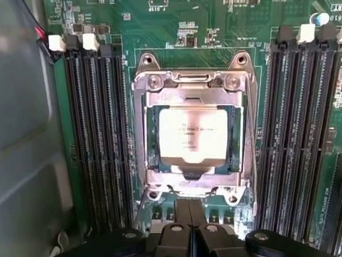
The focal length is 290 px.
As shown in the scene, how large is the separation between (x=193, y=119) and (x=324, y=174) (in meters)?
0.095

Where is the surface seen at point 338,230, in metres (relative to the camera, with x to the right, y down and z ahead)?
(0.113, 0.069, 0.191)

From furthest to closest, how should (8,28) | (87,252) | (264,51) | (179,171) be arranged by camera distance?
(179,171)
(264,51)
(8,28)
(87,252)

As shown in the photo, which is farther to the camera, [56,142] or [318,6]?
[56,142]

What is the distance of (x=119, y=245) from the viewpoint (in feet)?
0.320

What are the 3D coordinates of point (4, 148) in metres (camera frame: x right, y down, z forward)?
(-0.087, 0.010, 0.145)

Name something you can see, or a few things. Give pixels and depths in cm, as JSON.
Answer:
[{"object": "socket", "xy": [151, 82], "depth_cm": 17.4}]

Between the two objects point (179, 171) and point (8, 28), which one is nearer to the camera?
point (8, 28)

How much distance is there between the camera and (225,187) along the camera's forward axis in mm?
193

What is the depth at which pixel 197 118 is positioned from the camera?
177 millimetres

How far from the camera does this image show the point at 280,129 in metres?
0.177

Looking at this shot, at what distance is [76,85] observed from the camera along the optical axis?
18.3 cm

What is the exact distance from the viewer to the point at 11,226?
15.4cm

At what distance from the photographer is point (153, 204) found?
0.210 meters

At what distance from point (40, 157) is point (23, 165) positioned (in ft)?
0.055

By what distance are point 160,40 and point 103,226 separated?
145 mm

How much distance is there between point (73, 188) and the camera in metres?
0.214

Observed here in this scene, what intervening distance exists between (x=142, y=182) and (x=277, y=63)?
0.117m
